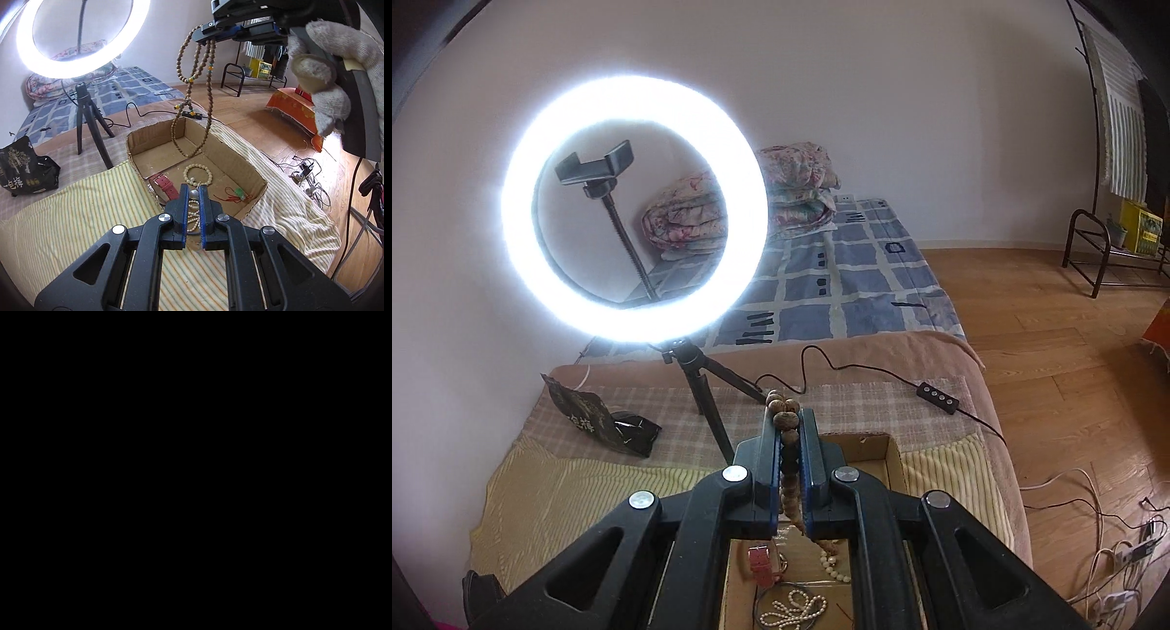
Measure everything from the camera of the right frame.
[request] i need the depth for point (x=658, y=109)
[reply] approximately 14.4 cm
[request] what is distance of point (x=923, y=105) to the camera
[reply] approximately 99.4 cm
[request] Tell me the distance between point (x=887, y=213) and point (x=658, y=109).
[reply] approximately 116.7 cm
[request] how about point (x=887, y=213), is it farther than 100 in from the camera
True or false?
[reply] false
